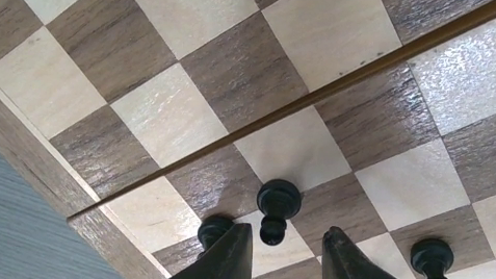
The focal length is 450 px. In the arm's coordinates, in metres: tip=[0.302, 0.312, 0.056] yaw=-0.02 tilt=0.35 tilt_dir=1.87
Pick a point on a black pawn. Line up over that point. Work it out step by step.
Black pawn: at (279, 205)
Going straight down, the gripper lands at: (284, 229)
Offset right in the picture ≈ -0.002 m
Offset up in the picture ≈ 0.004 m
Picture right, in the arm's axes = (cos(yaw), sin(yaw)) = (cos(-0.02), sin(-0.02)) = (1.000, -0.020)
Picture up, in the arm's axes = (-sin(yaw), cos(yaw)) = (0.020, 1.000)
Move = offset right * picture right + offset up * picture up = -0.002 * (1.000, -0.020) + 0.004 * (0.020, 1.000) = (-0.002, 0.004) m
New position = tip + move = (0.302, 0.312) + (-0.002, 0.004) = (0.300, 0.316) m
Distance to move = sqrt((-0.002)^2 + 0.004^2) = 0.004 m
Lined up before moving (within 0.02 m)? 0.004 < 0.02, so yes
